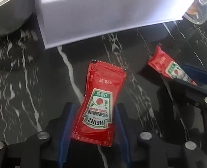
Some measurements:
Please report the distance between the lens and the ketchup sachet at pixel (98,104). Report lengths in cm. 12.6 cm
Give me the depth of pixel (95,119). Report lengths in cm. 12.0 cm
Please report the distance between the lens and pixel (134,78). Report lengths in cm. 15.9 cm
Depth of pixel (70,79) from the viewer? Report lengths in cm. 14.3 cm
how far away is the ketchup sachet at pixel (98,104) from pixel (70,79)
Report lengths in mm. 40 mm
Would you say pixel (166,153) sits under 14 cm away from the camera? yes
